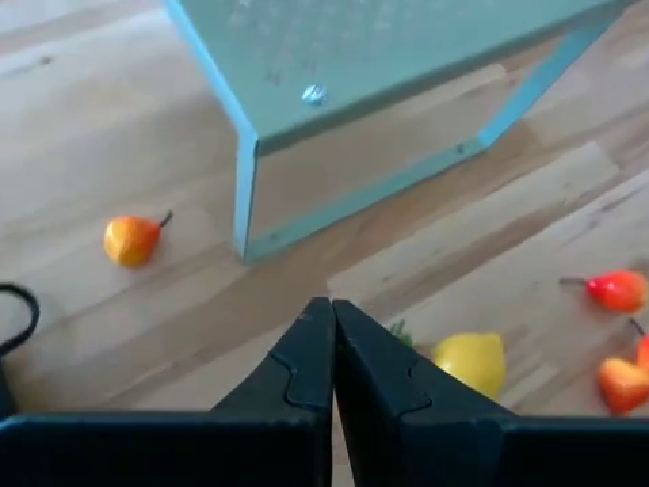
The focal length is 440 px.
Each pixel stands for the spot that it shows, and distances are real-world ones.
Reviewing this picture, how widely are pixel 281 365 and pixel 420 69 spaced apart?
152 mm

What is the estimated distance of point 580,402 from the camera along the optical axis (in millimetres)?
314

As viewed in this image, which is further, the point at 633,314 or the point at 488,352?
the point at 633,314

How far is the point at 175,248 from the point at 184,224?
1.9 cm

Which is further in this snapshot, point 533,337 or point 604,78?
point 604,78

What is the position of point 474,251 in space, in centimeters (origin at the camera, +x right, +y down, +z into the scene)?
(11.1, 0.6, 33.8)

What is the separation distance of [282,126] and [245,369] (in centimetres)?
17.1

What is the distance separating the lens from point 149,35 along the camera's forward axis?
1.138ft

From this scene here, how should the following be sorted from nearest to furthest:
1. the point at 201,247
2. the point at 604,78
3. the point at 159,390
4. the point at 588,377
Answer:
1. the point at 159,390
2. the point at 201,247
3. the point at 588,377
4. the point at 604,78

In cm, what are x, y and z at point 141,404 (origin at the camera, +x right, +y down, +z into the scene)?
(-11.0, 9.7, 25.4)

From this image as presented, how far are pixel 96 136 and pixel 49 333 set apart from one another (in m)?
0.14

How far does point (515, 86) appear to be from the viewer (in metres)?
0.41

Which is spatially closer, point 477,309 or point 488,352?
point 488,352

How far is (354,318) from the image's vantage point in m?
0.09

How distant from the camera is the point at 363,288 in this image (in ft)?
1.02

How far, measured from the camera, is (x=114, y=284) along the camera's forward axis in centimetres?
27.4

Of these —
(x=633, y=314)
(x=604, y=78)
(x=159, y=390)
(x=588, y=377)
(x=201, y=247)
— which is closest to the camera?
(x=159, y=390)

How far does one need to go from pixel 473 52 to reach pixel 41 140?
0.29m

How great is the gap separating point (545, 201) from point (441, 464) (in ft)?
1.20

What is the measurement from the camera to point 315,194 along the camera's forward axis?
0.33 m

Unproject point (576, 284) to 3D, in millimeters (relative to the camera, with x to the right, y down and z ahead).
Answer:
(189, 31, 346)

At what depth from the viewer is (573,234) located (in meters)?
0.36

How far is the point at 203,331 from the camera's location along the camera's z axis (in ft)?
0.91
